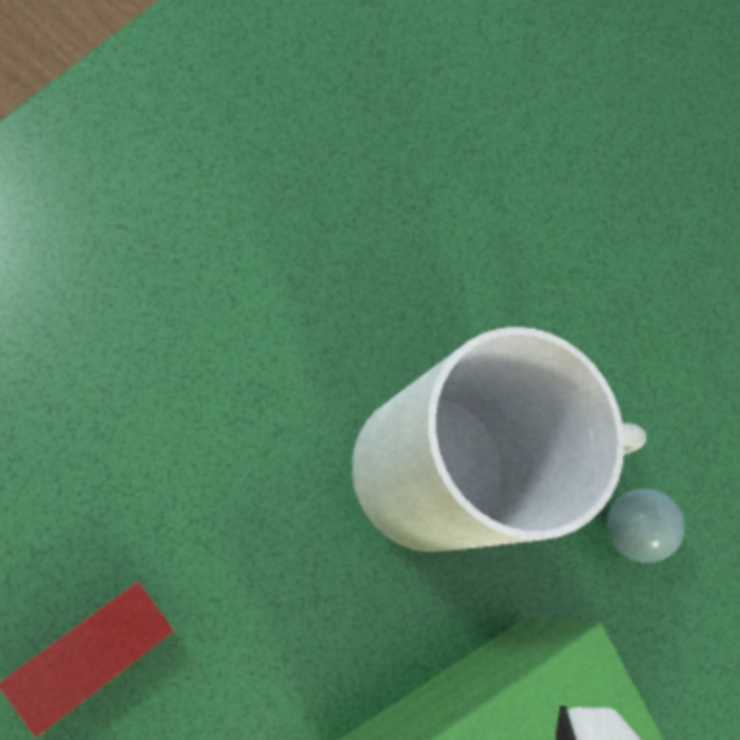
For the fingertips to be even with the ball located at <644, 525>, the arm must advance 0.269 meters.
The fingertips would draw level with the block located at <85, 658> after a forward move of 0.184 meters.
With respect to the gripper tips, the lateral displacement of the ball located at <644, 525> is 0.161 meters right.
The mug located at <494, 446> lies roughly 0.336 meters from the fingertips.
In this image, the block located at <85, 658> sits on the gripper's left.
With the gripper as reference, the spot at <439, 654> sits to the right.
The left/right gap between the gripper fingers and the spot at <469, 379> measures 0.067 meters right.
